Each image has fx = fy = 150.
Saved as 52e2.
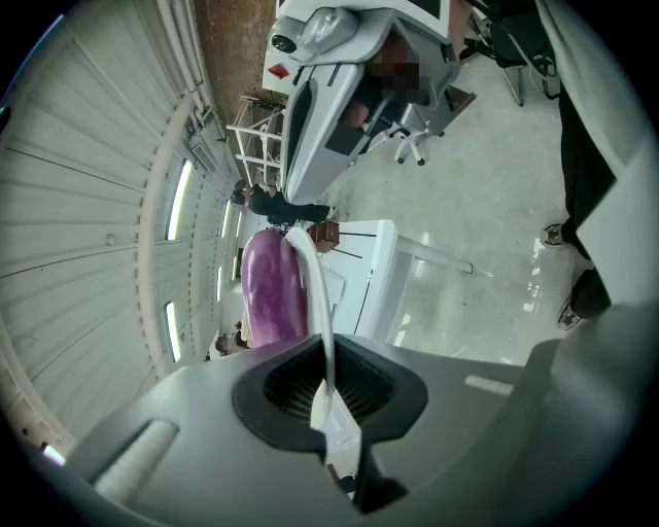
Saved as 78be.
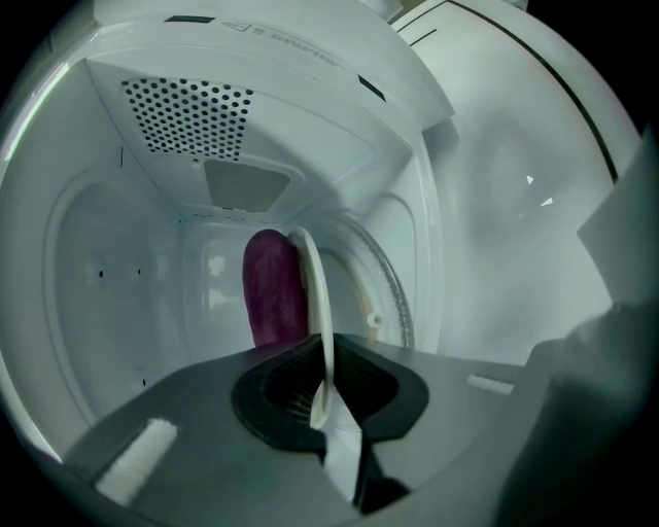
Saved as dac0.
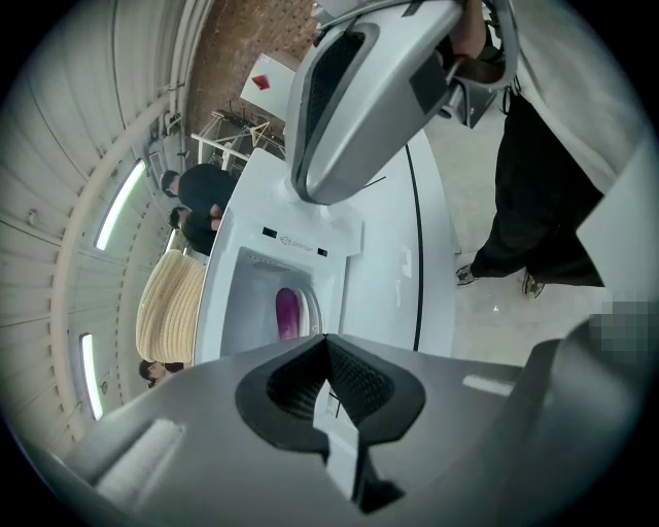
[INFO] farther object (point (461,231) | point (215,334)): point (461,231)
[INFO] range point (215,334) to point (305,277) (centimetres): 16.6
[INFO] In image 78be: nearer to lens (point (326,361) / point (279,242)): point (326,361)
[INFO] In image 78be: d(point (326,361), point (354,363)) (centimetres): 2.5
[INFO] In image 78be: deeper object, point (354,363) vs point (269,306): point (269,306)
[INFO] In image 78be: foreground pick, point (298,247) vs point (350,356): point (350,356)
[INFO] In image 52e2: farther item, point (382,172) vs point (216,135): point (216,135)
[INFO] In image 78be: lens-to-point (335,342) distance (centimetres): 9.8
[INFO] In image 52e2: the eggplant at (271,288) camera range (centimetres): 11.7
